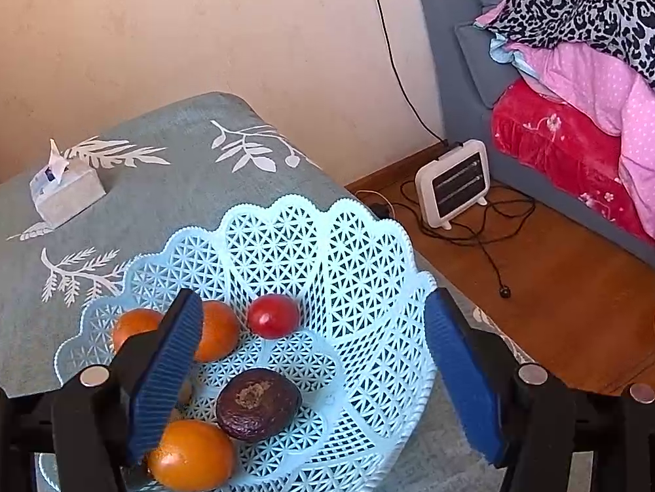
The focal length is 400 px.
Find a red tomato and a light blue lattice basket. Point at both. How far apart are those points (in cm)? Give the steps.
Red tomato: pixel (274, 316), depth ≈ 22.2 cm
Light blue lattice basket: pixel (354, 262), depth ≈ 22.1 cm
Gap across the image ≈ 5.5 cm
Depth gap = 22.2 - 22.1 = 0.1 cm
Distance = √(gap across the image² + depth gap²) = √(5.5² + 0.1²) = 5.5 cm
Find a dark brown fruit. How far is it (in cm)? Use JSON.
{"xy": [257, 405], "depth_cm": 16.6}
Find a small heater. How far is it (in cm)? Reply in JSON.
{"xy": [452, 184], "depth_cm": 135.8}
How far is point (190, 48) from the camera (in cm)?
124.3
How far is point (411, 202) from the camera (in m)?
1.58
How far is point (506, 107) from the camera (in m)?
1.35
